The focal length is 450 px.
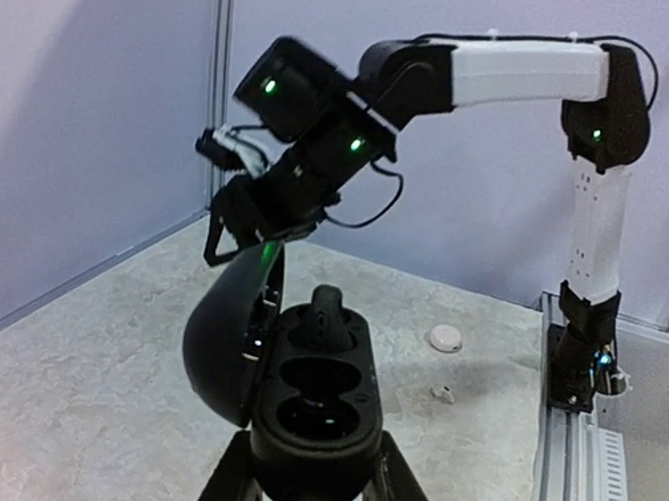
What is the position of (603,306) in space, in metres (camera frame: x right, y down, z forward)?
(0.351, 0.078, 0.521)

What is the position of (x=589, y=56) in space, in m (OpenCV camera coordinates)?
(0.246, -0.179, 0.357)

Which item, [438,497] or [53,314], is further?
[53,314]

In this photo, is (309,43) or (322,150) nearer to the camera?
(322,150)

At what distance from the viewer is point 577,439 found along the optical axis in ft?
1.614

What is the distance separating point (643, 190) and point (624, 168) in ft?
1.063

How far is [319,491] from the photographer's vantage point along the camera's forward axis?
7.0 centimetres

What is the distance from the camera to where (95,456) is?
397 mm

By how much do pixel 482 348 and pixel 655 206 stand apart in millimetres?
406

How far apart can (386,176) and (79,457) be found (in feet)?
2.277

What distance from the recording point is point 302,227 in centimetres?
41.9

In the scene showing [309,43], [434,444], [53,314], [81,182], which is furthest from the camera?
[309,43]

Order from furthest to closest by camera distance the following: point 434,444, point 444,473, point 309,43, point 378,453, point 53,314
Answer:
point 309,43 > point 53,314 > point 434,444 > point 444,473 > point 378,453

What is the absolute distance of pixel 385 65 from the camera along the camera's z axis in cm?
32.3

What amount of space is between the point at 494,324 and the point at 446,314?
8.2 centimetres

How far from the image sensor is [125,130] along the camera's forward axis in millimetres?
705

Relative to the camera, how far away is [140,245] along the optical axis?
2.649ft

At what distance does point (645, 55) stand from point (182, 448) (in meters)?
0.863

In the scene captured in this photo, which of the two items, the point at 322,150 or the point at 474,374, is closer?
the point at 322,150

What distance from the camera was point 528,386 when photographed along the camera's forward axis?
580 millimetres

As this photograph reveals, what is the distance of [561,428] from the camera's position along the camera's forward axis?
511 mm

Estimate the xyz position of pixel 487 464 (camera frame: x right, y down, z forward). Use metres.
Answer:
(0.175, 0.245, 0.459)

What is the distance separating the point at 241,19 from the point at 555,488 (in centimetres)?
95.4
